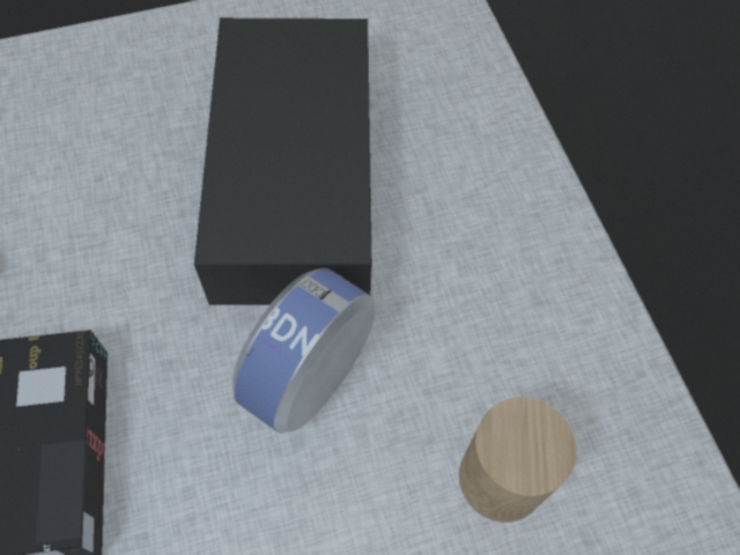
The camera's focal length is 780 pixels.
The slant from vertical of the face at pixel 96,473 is 0 deg.
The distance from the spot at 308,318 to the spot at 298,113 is 15 cm.
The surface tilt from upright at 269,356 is 57 deg.
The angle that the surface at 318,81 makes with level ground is 0 deg.
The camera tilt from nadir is 28 deg.
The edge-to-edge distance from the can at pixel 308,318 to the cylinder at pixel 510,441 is 8 cm.
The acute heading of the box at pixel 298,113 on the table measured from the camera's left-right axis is 89 deg.
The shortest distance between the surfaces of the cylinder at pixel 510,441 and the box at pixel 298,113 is 10 cm.
